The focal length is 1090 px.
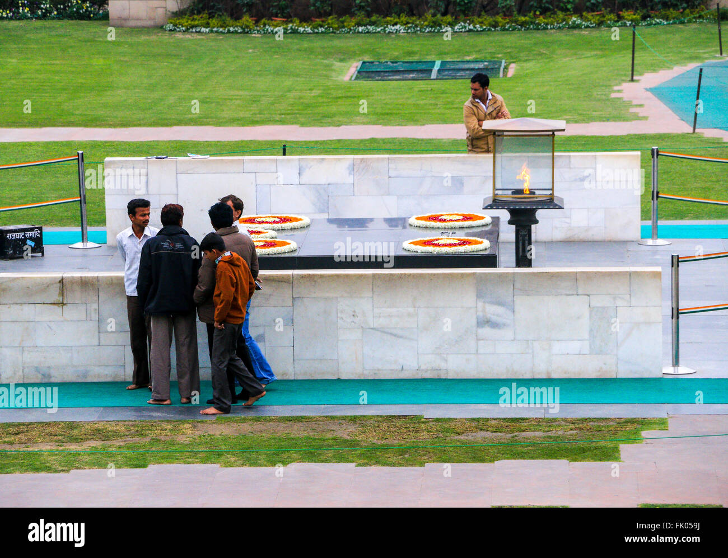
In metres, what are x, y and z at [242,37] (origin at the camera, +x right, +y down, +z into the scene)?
(-4.79, -9.52, 42.97)

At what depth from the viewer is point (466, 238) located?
14.1m

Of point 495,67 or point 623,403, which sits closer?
point 623,403

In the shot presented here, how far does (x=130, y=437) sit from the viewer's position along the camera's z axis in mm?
9469

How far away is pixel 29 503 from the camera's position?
7.55 m

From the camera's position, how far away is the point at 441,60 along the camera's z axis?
38250mm

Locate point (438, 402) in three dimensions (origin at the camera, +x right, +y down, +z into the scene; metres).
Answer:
(0.71, 1.18, 10.43)

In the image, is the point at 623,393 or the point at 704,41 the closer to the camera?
the point at 623,393

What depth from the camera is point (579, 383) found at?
10836 mm

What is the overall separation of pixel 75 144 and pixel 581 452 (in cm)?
1978

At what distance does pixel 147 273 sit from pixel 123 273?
3.16 feet

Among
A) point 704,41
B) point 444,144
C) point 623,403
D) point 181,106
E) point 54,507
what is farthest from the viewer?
point 704,41

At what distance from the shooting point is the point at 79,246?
57.7ft

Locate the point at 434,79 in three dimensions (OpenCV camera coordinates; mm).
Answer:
(2289, -6493, 35562)

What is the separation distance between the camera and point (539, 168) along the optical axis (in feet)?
46.2

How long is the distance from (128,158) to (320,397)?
8.21 m

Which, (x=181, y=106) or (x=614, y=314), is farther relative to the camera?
(x=181, y=106)

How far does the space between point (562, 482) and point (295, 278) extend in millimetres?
4097

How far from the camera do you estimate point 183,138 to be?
88.1ft

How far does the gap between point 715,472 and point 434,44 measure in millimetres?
34313

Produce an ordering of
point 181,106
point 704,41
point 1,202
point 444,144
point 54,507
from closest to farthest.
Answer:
point 54,507 → point 1,202 → point 444,144 → point 181,106 → point 704,41

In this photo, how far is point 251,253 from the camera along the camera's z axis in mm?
10500

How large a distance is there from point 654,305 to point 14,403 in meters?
6.40
